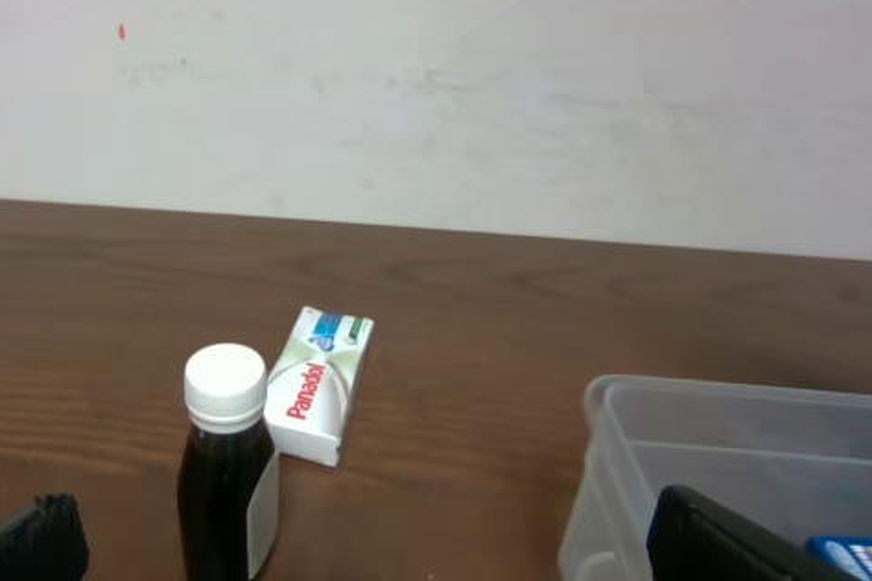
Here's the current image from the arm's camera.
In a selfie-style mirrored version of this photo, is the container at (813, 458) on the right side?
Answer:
no
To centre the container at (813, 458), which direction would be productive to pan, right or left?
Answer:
right
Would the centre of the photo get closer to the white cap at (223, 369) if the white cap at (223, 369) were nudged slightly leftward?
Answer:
no
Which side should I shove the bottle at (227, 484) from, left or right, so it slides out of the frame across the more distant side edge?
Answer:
left
